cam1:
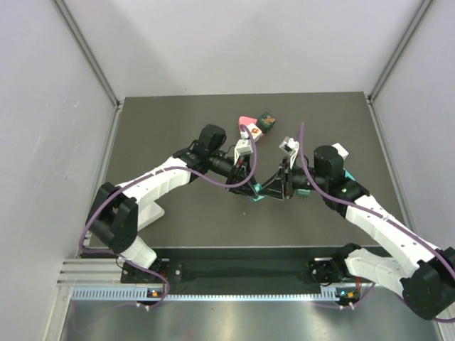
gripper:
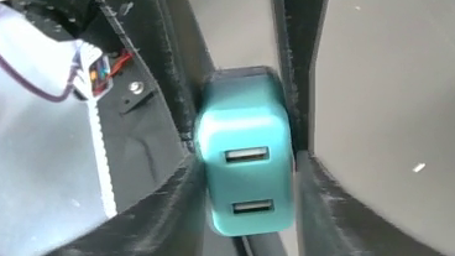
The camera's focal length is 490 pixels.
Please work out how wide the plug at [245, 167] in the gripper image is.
2.6cm or so.
